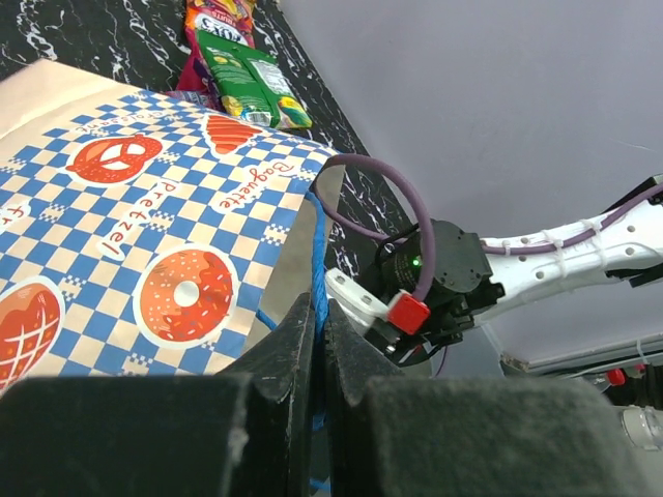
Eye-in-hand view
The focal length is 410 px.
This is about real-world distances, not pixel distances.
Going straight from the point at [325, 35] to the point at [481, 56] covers 36 centimeters.
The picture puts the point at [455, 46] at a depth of 75 centimeters.
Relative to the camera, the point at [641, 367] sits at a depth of 70 centimeters.
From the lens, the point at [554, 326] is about 81 centimeters away.
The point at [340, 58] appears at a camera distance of 91 centimeters.
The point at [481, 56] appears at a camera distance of 73 centimeters.
